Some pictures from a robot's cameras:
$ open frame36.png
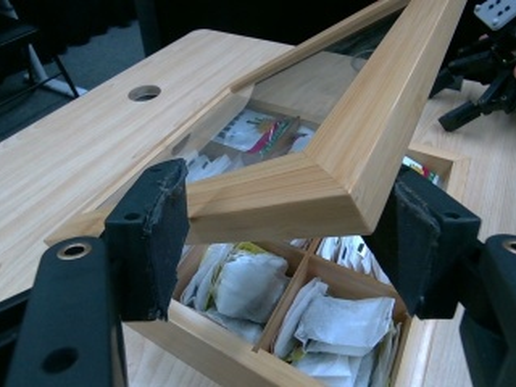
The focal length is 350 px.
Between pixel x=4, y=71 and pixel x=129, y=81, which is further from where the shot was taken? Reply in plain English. The farther one is pixel x=4, y=71.
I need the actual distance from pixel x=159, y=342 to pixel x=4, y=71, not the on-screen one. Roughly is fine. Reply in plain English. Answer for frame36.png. Just about 2324 millimetres.
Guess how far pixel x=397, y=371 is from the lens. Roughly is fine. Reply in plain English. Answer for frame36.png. Pixel x=397, y=371 sits about 174 millimetres away.
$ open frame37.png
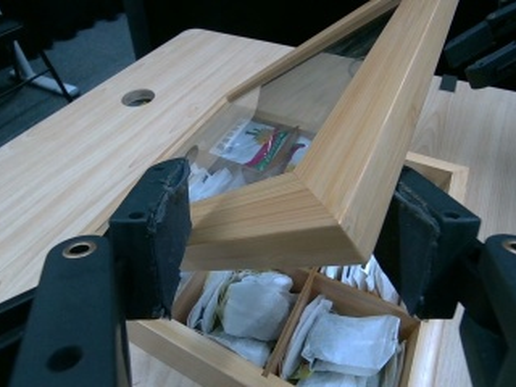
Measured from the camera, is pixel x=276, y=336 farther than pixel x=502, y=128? no
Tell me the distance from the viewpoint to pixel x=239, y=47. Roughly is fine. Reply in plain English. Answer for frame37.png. About 626 millimetres from the camera.
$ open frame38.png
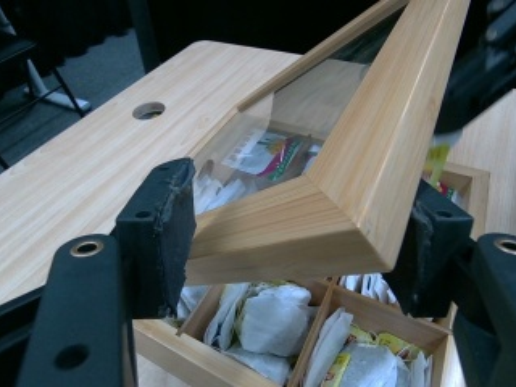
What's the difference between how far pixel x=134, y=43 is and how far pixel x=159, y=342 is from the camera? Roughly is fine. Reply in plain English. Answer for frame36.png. Looks like 2069 millimetres.
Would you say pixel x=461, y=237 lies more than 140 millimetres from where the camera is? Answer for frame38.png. no
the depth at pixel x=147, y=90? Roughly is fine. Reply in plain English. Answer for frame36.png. The depth is 532 millimetres.
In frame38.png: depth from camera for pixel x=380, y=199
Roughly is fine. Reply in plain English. Approximately 74 millimetres.
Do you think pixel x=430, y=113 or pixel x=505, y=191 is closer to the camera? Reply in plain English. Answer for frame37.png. That's pixel x=505, y=191.
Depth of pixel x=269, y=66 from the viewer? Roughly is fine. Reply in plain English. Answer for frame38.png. Approximately 597 millimetres.
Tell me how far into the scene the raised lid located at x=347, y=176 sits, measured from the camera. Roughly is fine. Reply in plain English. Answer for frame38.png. I'd say 83 millimetres.
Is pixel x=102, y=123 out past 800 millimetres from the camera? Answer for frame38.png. no
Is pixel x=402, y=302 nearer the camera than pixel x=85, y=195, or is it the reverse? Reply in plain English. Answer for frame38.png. The nearer one is pixel x=402, y=302.
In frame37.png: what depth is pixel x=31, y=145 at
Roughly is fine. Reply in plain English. 449 millimetres or so.
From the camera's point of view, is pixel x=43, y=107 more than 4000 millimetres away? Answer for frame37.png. no
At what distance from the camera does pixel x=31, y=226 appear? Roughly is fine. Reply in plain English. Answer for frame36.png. Depth: 347 millimetres.
